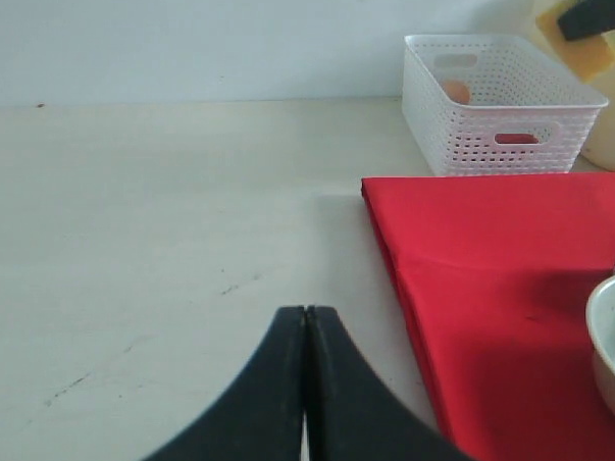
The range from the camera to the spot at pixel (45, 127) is 59.7 centimetres.
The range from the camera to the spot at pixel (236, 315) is 36.1 centimetres.
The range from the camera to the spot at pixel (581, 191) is 46.4 centimetres.
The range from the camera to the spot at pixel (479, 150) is 47.4 centimetres.
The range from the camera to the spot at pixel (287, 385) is 8.3 centimetres.
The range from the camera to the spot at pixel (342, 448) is 6.5 centimetres.
